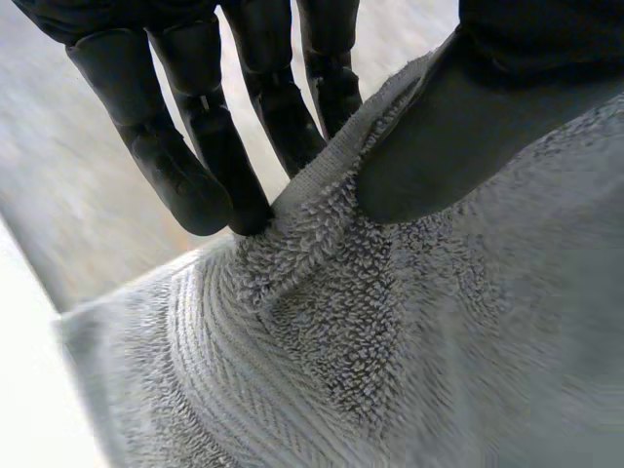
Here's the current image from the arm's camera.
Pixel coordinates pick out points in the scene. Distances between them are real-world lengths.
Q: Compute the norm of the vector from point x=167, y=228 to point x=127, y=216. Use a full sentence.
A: The segment joining point x=167, y=228 and point x=127, y=216 has a length of 6.7 cm.
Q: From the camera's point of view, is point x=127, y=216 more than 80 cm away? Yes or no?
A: no
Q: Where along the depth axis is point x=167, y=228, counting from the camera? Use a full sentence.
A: Point x=167, y=228 appears at a camera distance of 58.5 cm.
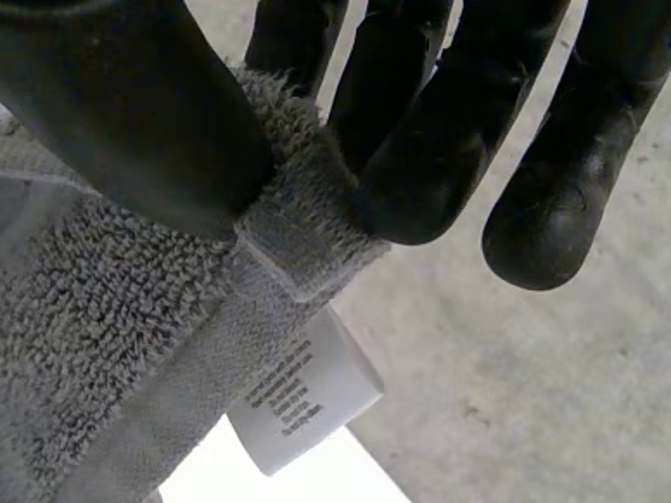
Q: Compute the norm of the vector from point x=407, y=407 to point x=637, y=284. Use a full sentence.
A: The segment joining point x=407, y=407 and point x=637, y=284 has a length of 23.9 cm.
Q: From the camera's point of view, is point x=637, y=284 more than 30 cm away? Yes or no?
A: yes
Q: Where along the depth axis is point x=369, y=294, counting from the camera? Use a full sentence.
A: Point x=369, y=294 appears at a camera distance of 66.7 cm.
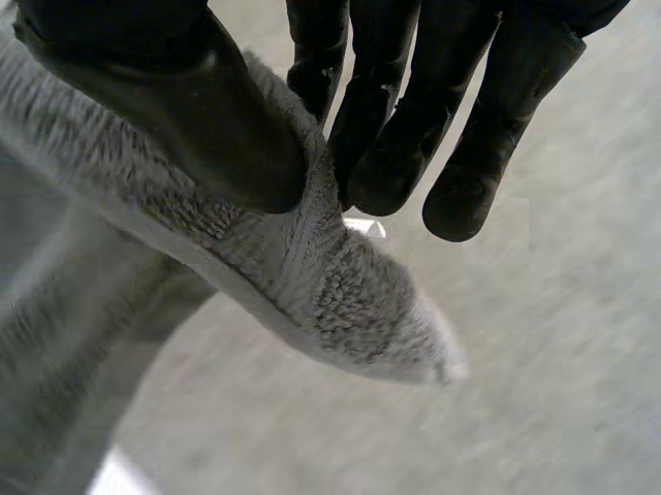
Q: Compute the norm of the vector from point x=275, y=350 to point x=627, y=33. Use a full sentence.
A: The segment joining point x=275, y=350 and point x=627, y=33 has a length of 72.0 cm.
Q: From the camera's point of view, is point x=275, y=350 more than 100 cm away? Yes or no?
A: no
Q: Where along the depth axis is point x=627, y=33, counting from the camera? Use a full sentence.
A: Point x=627, y=33 appears at a camera distance of 62.3 cm.
